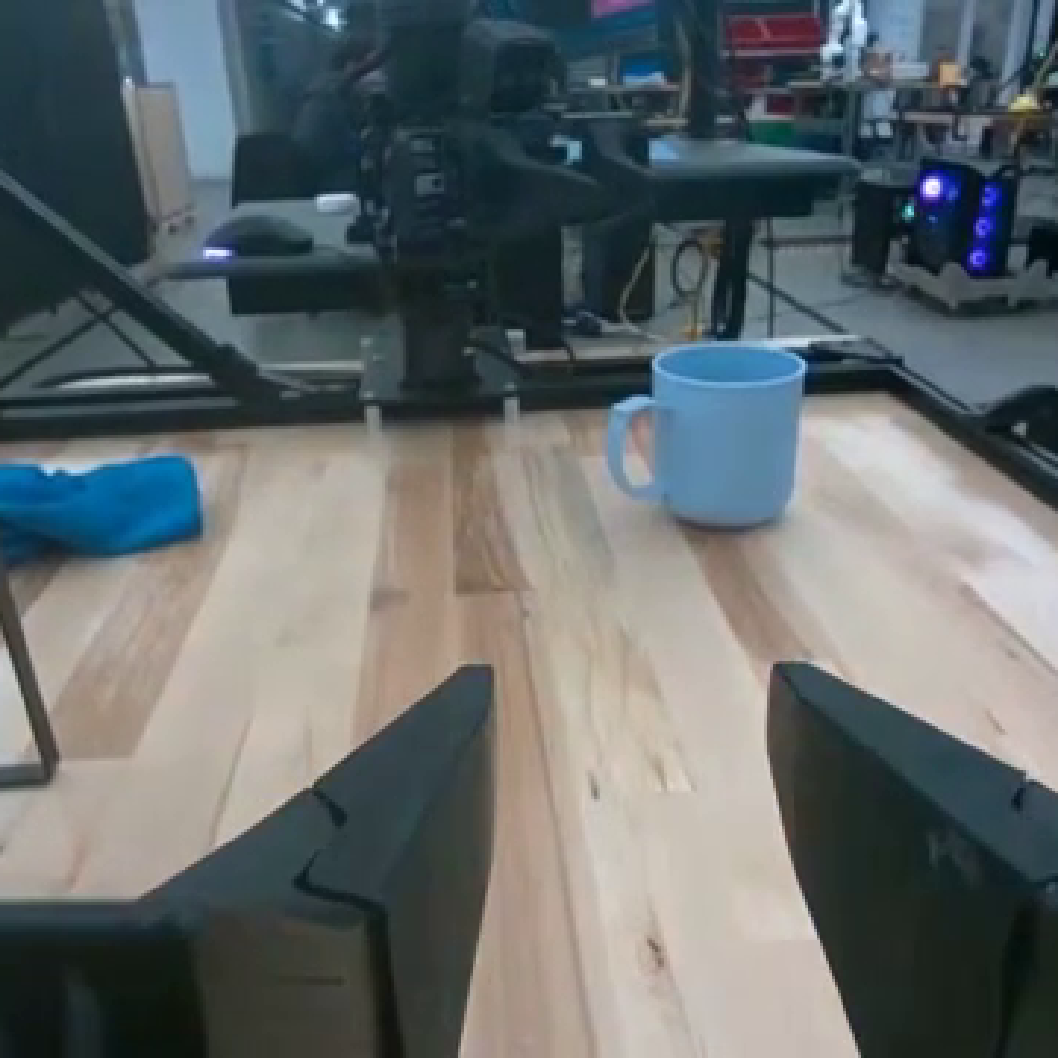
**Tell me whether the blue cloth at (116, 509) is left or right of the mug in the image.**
left

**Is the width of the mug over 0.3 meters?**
no

